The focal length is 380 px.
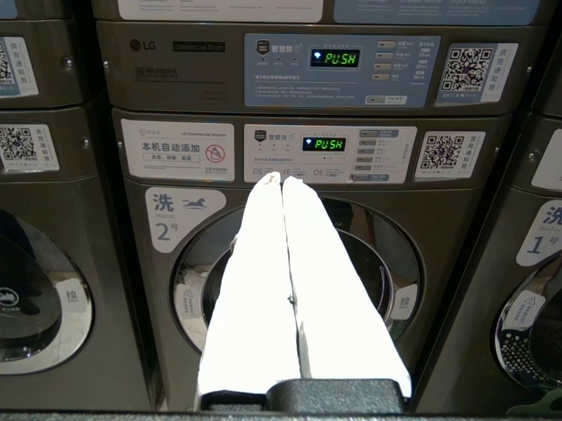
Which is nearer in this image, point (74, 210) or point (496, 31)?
point (496, 31)

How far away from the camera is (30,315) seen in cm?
84.7

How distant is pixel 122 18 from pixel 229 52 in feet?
0.507

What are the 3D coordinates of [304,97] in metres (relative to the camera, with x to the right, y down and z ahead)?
(0.034, -0.172, 0.592)

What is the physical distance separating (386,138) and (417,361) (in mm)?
632

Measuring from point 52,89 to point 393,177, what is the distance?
0.577 meters

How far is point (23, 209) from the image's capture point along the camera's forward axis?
68.8 centimetres

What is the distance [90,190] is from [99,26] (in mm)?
294

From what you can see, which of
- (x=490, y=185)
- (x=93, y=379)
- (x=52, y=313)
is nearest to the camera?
(x=490, y=185)

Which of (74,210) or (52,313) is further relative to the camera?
(52,313)

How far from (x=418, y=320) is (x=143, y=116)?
2.379 feet

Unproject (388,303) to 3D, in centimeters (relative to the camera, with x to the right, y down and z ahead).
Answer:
(23.0, 20.1, 85.8)

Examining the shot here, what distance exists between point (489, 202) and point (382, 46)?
394 millimetres

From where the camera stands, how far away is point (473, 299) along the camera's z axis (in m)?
0.865

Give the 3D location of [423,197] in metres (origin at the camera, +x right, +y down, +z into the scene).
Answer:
(0.253, -0.023, 0.719)

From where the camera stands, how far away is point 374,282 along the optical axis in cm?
83.2

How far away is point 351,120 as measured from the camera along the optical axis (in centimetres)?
62.0

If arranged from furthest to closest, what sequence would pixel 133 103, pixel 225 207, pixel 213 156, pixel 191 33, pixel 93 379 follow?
pixel 93 379
pixel 225 207
pixel 213 156
pixel 133 103
pixel 191 33

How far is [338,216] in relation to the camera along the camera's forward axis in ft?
2.391

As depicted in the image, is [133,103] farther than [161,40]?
Yes

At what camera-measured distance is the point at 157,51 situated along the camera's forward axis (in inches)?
21.50

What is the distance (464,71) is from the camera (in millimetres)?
599

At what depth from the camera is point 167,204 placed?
0.692m
